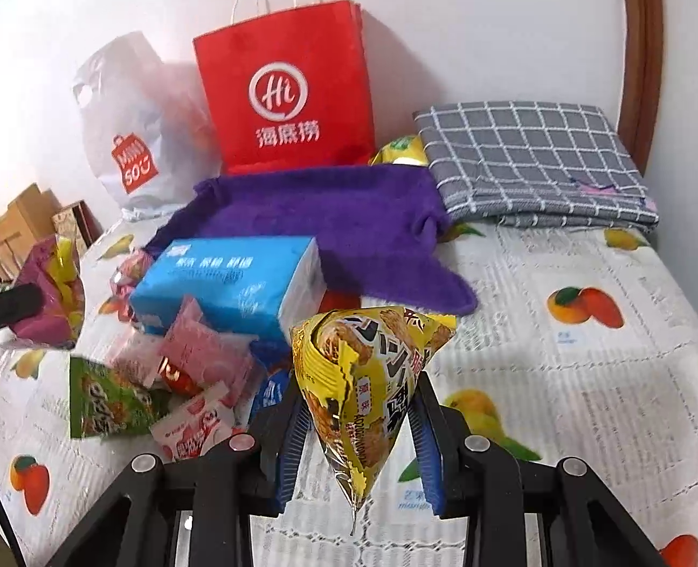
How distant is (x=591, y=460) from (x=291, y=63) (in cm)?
50.8

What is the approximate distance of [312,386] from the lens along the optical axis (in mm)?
85

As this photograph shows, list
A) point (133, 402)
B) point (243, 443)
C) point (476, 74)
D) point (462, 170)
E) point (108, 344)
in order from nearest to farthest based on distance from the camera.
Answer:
1. point (243, 443)
2. point (133, 402)
3. point (108, 344)
4. point (462, 170)
5. point (476, 74)

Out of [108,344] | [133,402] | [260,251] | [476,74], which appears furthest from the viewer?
[476,74]

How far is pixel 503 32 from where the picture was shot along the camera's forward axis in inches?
14.50

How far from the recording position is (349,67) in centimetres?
36.1

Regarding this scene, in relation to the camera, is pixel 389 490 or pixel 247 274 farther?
pixel 247 274

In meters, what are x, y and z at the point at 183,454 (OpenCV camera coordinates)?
(-0.107, 0.107, 0.172)

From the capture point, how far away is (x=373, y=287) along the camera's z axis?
0.928 feet

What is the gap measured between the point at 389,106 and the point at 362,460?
20.99 inches

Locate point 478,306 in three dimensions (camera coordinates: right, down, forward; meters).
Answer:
(0.108, 0.019, 0.262)

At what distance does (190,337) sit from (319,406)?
16.2 centimetres

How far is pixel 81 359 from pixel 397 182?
1.297 ft

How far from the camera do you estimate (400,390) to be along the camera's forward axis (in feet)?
0.292

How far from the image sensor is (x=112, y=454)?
185 mm

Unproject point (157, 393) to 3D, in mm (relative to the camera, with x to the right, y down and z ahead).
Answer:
(-149, 83, 216)

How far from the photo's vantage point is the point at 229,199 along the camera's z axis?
481mm

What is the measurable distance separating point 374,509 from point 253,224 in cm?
36.0

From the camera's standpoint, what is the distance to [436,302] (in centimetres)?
26.4

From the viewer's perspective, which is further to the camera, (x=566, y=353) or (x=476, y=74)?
(x=476, y=74)

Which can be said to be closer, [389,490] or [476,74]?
[389,490]

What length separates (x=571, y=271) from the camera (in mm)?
279

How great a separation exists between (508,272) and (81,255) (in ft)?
3.360
